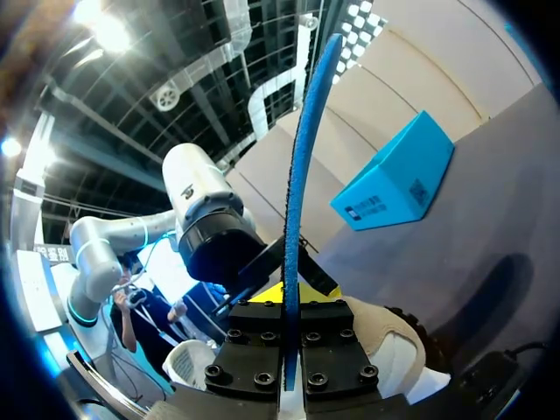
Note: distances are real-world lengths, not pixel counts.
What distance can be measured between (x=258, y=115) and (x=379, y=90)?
12.818 ft

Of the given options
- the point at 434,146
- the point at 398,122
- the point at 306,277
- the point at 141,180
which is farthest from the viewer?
the point at 141,180

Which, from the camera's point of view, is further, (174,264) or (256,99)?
(256,99)

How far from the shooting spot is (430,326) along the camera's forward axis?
122 mm

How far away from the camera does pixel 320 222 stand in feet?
6.046

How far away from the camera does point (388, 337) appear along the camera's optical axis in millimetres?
77

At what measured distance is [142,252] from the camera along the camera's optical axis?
1396mm

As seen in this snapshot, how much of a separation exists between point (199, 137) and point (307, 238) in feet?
14.408

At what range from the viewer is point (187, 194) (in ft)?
0.698

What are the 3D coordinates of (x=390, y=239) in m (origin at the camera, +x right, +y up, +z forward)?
(0.219, -0.053, 0.368)

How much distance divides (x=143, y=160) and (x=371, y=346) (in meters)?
5.281

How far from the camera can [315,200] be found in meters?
1.838

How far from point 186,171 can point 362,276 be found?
374mm

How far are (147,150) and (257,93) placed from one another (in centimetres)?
320.4

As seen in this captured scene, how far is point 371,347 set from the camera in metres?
0.072

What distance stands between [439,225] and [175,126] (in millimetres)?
5095

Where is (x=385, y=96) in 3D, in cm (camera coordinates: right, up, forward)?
(114.7, 146.6, 171.4)

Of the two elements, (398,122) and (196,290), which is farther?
(398,122)

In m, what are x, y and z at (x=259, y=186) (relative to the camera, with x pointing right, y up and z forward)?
(-0.350, 0.305, 1.924)

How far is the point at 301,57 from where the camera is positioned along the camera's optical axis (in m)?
3.520

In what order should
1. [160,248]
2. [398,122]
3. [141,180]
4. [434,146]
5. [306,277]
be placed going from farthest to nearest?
[141,180] > [398,122] > [160,248] > [434,146] > [306,277]

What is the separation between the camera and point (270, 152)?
188.4 centimetres
